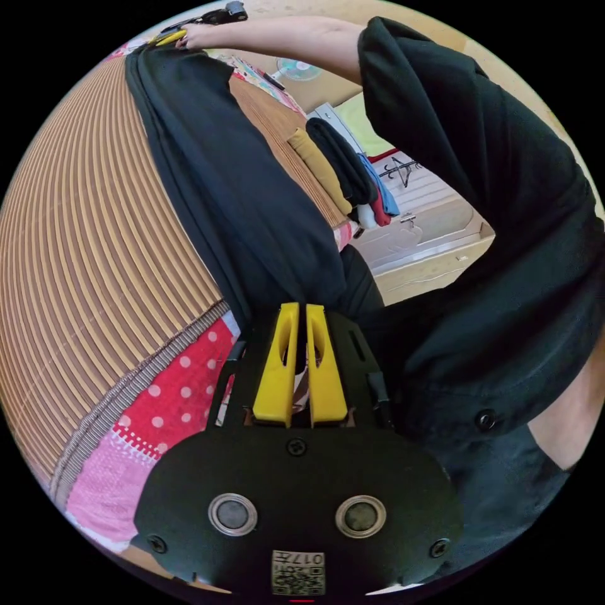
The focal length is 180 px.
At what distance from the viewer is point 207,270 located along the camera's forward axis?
0.470 feet

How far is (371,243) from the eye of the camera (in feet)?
7.203

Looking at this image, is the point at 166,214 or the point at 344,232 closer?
the point at 166,214

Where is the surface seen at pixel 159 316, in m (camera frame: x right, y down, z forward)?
(-0.105, 0.005, 0.104)

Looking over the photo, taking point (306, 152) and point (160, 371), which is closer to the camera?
point (160, 371)

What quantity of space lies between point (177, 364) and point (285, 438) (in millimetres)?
108

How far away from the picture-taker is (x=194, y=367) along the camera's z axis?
0.122 m

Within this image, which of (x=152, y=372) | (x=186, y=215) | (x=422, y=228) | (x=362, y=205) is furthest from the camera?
(x=422, y=228)

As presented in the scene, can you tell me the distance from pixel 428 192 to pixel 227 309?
2.849 metres

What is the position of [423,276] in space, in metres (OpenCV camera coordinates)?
(1.149, -0.320, 1.483)

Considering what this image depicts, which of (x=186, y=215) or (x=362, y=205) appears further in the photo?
(x=362, y=205)

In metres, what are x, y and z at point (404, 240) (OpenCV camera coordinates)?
(1.363, -0.935, 2.087)

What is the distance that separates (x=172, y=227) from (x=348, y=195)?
0.646m

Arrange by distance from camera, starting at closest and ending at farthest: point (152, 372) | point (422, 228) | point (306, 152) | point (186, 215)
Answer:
point (152, 372) < point (186, 215) < point (306, 152) < point (422, 228)

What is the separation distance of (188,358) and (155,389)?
36mm

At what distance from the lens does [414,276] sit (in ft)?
5.113

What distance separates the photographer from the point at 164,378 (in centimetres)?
9.9

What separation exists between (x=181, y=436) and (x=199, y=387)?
46mm

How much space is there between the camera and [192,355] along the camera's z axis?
12.2cm

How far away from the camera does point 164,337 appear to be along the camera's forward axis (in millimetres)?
104

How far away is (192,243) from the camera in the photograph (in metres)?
0.132

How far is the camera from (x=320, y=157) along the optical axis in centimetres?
46.6
